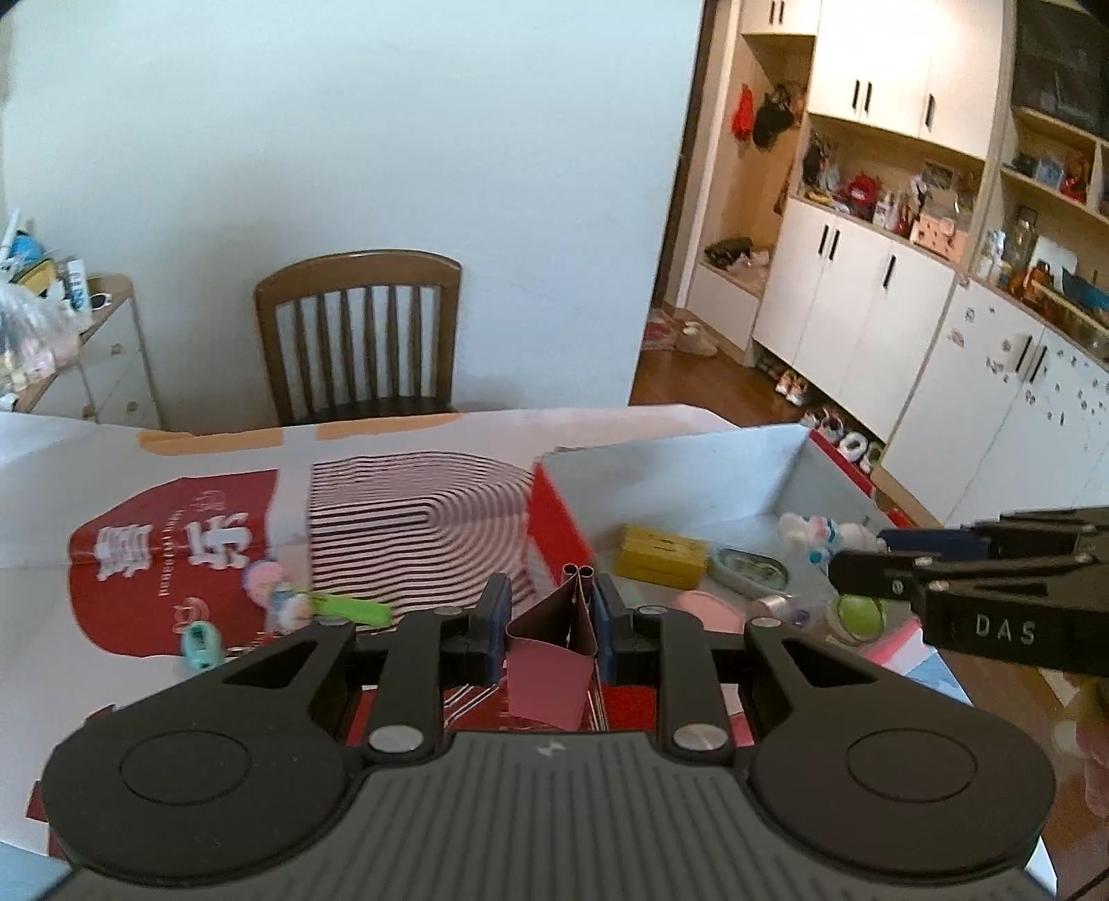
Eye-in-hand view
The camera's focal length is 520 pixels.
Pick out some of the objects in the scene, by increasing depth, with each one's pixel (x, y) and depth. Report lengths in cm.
1. teal toy figure: [201, 642], 29.5 cm
2. pink round object: [260, 578], 33.7 cm
3. green marker: [372, 614], 34.8 cm
4. pink round object: [715, 615], 37.6 cm
5. yellow box: [645, 554], 40.7 cm
6. red and white box: [732, 488], 46.5 cm
7. brown wooden chair: [363, 334], 112.6 cm
8. white drawer cabinet: [981, 356], 137.5 cm
9. white drawer cabinet: [857, 310], 191.0 cm
10. white drawer cabinet: [719, 303], 280.8 cm

